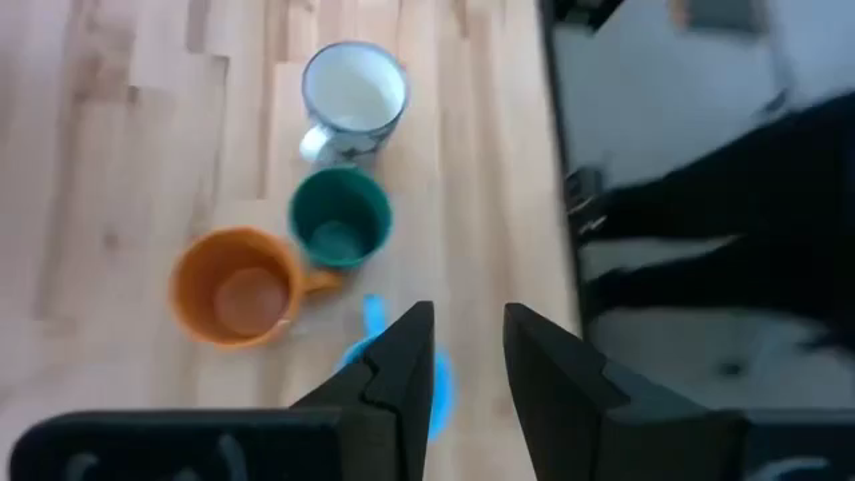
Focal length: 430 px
After a 180-degree roll of the camera about its lens axis, is the light blue mug at (372, 305) pictured to the left or right of the orange mug at (242, 285)?
Options: right | left
left
If the robot visits the light blue mug at (372, 305) first and then the orange mug at (242, 285), which way does it travel between them, left or right?
Options: left | right
left
